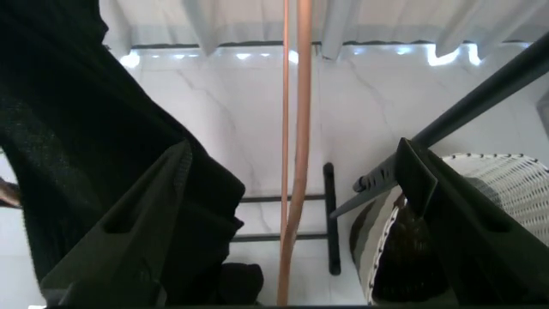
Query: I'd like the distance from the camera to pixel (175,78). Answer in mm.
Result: 1237 mm
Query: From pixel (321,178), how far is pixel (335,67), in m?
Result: 0.508 m
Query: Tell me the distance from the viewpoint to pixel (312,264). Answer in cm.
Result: 99.8 cm
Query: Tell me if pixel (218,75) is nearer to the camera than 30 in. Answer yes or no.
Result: No
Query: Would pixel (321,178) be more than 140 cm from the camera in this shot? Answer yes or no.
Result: No
